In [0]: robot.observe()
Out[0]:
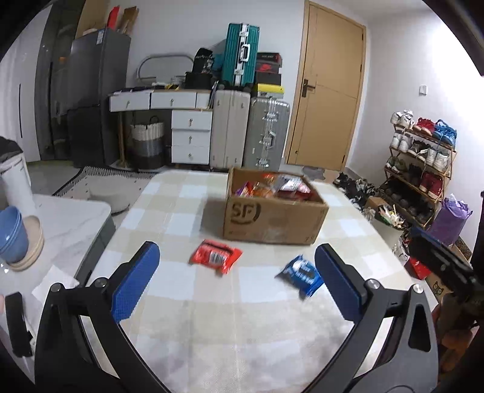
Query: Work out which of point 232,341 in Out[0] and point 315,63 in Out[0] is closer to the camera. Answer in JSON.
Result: {"value": "point 232,341 in Out[0]"}
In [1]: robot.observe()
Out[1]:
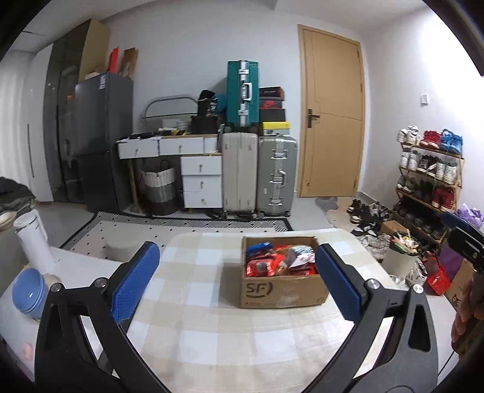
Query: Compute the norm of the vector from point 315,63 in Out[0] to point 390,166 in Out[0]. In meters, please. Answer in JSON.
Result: {"value_m": 1.5}
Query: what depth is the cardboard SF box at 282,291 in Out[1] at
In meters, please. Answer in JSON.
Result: {"value_m": 0.3}
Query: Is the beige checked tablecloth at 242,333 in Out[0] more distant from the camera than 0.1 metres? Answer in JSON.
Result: {"value": true}
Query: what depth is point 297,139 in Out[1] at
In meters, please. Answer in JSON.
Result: {"value_m": 2.0}
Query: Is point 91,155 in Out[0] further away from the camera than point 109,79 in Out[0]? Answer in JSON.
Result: {"value": true}
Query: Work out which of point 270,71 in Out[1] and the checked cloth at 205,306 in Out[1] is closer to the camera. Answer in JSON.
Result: {"value": "checked cloth at 205,306 in Out[1]"}
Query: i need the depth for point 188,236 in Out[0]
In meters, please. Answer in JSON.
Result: {"value_m": 0.4}
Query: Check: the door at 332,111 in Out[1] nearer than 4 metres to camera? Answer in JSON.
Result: {"value": true}
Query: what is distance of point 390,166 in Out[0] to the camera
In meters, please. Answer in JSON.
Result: {"value_m": 1.3}
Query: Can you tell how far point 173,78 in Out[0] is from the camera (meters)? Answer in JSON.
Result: {"value_m": 1.5}
